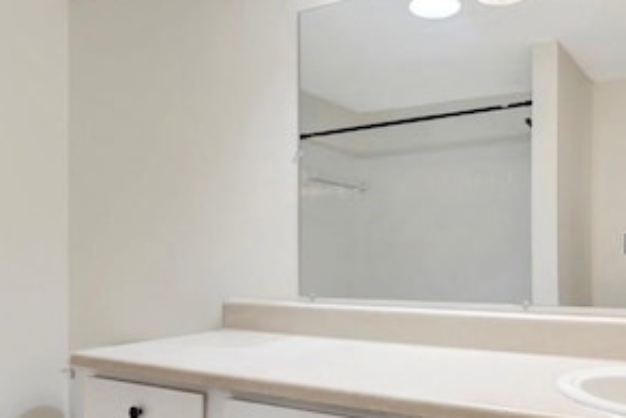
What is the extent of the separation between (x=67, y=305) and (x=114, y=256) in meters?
0.36

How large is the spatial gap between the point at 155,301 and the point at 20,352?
0.62 metres

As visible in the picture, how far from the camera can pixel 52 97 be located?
253 cm

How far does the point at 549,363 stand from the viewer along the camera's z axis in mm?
1243

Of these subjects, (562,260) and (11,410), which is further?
(11,410)

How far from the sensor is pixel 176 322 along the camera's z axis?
2125 mm

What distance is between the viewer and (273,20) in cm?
198

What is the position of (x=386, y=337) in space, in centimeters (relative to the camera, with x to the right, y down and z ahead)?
(22, 38, 161)

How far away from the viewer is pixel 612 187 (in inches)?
53.8

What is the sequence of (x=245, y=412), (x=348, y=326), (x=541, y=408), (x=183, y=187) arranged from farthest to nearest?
(x=183, y=187) → (x=348, y=326) → (x=245, y=412) → (x=541, y=408)

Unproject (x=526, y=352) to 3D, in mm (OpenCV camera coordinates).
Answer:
(544, 366, 1367)

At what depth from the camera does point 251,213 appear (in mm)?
1981

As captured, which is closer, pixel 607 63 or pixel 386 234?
pixel 607 63

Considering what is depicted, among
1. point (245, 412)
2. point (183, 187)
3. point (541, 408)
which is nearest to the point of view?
point (541, 408)

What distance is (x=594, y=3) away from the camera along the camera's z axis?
4.67 ft

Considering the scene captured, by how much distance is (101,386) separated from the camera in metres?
1.45

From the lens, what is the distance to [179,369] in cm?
128

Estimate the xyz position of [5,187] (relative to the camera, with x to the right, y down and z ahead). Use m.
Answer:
(-1.16, -0.06, 2.36)

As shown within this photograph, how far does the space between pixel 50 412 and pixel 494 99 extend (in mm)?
2113

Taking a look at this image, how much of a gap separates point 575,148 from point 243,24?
119cm

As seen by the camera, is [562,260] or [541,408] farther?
[562,260]

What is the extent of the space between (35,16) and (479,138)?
189cm

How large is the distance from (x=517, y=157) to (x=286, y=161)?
75 cm
